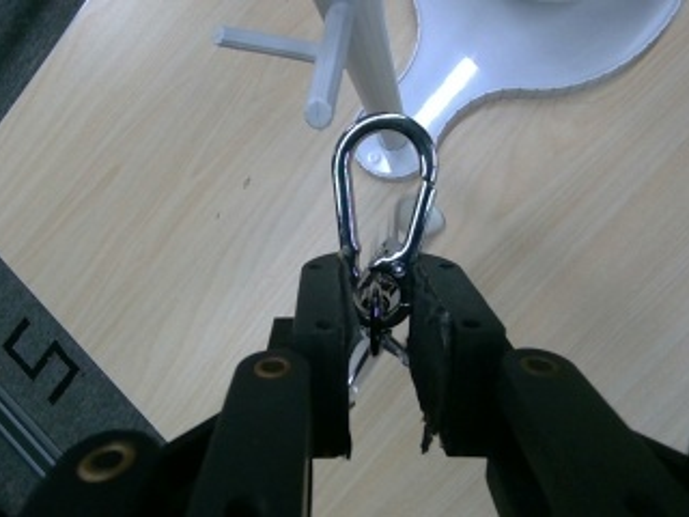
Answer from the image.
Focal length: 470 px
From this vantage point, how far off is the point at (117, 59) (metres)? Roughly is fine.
about 0.37 m
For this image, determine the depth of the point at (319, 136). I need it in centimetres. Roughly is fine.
about 33 cm
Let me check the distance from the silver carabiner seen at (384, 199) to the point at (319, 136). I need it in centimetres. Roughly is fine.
about 7 cm
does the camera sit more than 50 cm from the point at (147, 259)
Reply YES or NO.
NO
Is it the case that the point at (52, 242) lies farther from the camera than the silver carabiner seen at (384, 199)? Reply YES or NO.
YES
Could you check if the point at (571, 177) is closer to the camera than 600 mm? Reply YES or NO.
YES
